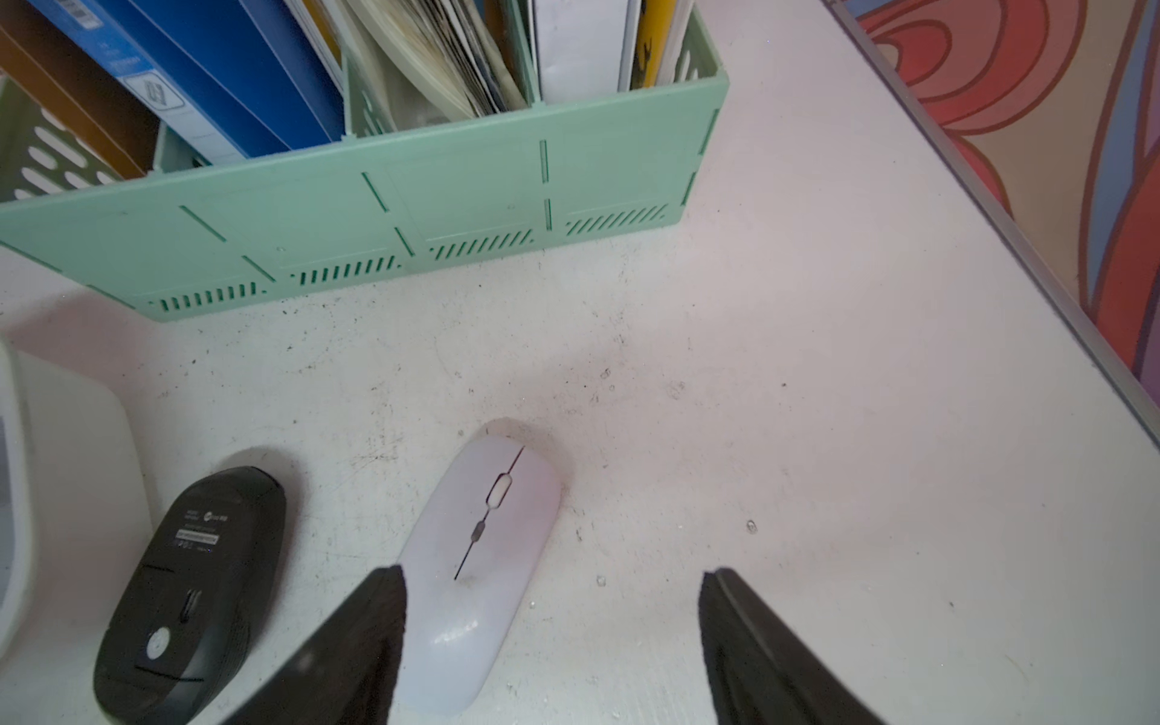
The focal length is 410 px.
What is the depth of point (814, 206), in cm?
26.0
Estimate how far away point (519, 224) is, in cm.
23.0
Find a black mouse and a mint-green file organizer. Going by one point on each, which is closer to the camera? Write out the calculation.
Black mouse: pixel (195, 600), depth ~ 17.4 cm
Mint-green file organizer: pixel (187, 243), depth ~ 19.7 cm
Compare the depths: 17.4 < 19.7
Closer: black mouse
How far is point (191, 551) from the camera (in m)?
0.181
